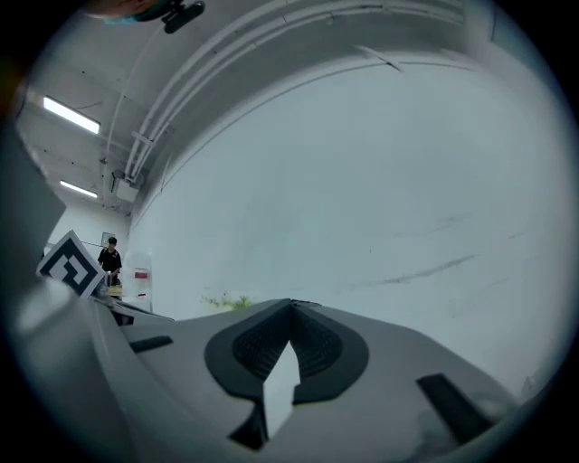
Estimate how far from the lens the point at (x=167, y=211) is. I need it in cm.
107.4cm

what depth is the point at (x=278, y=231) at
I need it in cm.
48.3cm

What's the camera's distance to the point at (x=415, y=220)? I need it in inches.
12.1in

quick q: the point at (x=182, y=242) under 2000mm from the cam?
Yes

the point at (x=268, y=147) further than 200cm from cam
No

